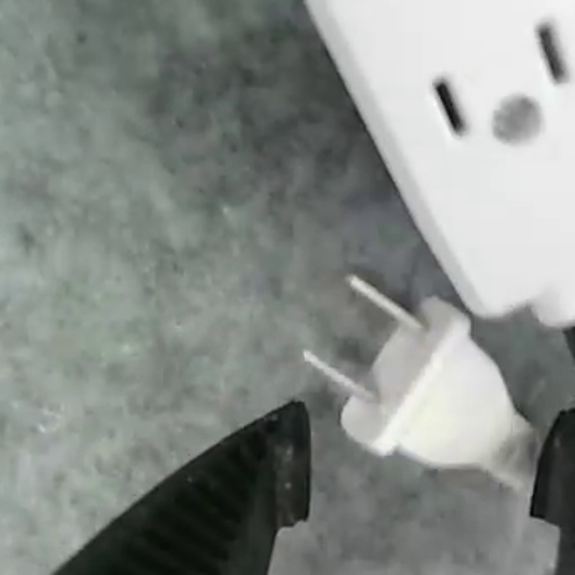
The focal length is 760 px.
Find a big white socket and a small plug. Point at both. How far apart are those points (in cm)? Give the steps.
Big white socket: pixel (486, 91), depth ≈ 8.2 cm
Small plug: pixel (427, 392), depth ≈ 10.8 cm
Gap across the image ≈ 3.6 cm
Depth gap = 10.8 - 8.2 = 2.6 cm
Distance = √(gap across the image² + depth gap²) = √(3.6² + 2.6²) = 4.4 cm
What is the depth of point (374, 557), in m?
0.138
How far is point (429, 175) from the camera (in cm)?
8.6
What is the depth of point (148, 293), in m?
0.115
